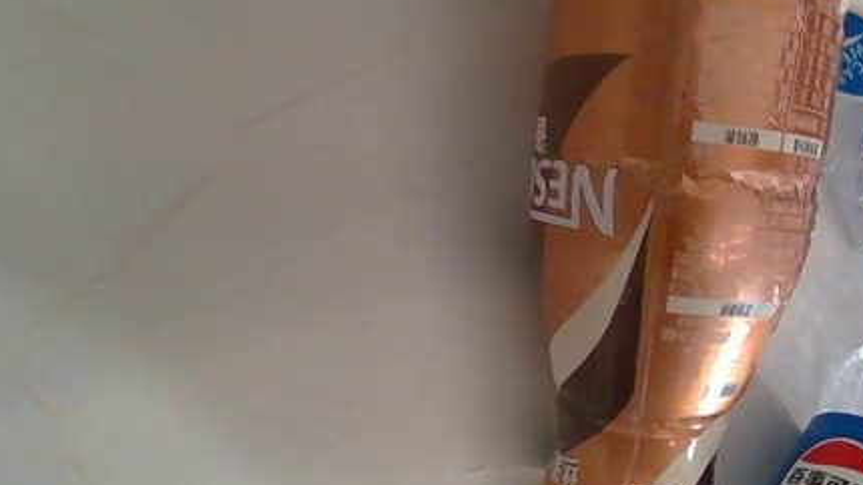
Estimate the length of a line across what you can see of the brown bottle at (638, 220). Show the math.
True size: about 5.3 cm
Edge pixels: (531, 206), (809, 244)
Size in pixels = sqrt((809 - 531)^2 + (244 - 206)^2) = 281 px
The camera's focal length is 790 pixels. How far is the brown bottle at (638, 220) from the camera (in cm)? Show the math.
Distance = focal length * true size / size in pixels = 790 * 5.3 / 281 = 14.9 cm
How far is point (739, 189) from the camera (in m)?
0.138
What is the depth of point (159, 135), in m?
0.146
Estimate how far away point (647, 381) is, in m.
0.148
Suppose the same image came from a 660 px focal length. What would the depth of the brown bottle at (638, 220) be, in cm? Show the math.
Distance = focal length * true size / size in pixels = 660 * 5.3 / 281 = 12.4 cm
